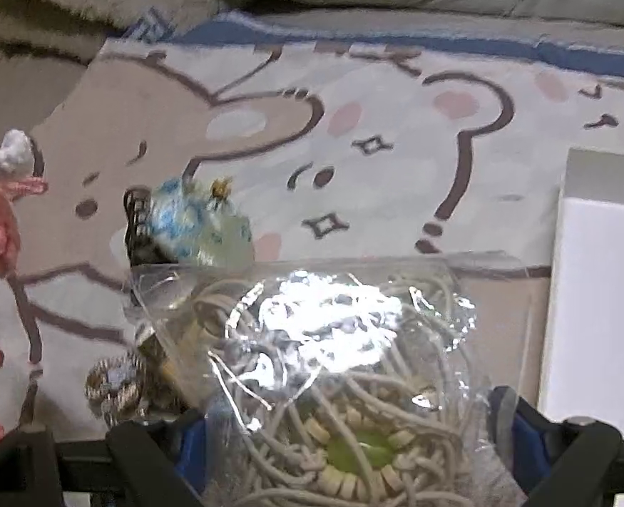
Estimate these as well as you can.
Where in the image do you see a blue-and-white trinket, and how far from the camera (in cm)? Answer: (x=189, y=222), 34 centimeters
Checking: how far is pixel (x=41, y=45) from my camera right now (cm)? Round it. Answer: approximately 76 centimeters
